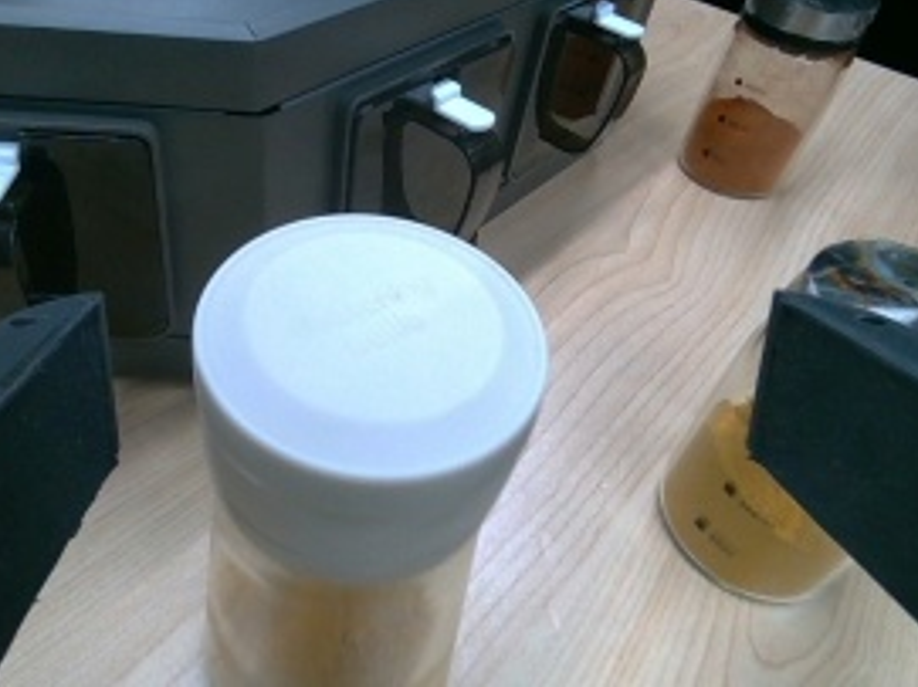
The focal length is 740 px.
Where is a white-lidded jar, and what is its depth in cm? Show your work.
Pixel: (364, 434)
Edges: (208, 450), (519, 450)
Size in pixels = 519 - 208 = 311 px
True size ~ 4.8 cm
Depth = focal length * true size / size in pixels = 740 * 4.8 / 311 = 11.4 cm
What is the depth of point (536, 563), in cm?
23.9
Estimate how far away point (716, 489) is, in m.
0.23
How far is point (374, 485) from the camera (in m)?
0.10
